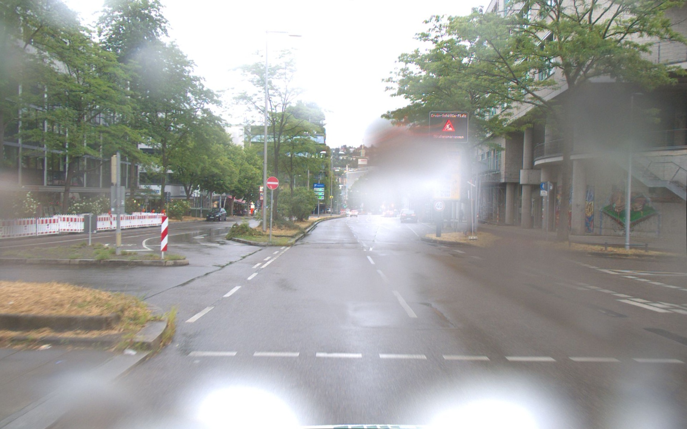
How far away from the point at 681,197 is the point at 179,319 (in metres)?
31.2

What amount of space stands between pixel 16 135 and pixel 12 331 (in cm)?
3599

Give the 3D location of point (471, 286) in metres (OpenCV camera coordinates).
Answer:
(2.66, 1.56, 12.59)

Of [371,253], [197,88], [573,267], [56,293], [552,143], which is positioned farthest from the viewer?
[197,88]

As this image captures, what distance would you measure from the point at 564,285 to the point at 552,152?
27.6 meters

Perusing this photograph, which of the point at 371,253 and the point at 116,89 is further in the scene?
the point at 116,89

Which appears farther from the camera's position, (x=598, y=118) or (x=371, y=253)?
(x=598, y=118)

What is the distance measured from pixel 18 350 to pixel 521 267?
14.0 m

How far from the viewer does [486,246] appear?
26.0 metres

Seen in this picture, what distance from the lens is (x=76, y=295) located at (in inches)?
311

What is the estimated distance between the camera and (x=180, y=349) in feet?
22.0

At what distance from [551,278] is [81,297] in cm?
1105

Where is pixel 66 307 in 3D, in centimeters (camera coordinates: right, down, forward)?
(-354, 115, 724)

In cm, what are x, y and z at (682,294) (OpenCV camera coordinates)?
(681, 162, 1182)

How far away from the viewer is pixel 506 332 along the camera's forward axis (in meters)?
7.52

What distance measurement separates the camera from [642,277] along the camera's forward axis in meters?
14.8

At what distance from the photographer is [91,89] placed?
40148 mm

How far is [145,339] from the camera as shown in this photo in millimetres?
6331

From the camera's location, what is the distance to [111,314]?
6.85 m

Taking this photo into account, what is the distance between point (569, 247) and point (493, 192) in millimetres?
36791

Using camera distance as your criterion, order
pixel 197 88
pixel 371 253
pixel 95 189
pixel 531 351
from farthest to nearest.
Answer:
pixel 197 88 > pixel 95 189 > pixel 371 253 > pixel 531 351

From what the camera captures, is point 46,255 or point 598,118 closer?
point 46,255

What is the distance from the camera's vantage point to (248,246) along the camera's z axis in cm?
2556
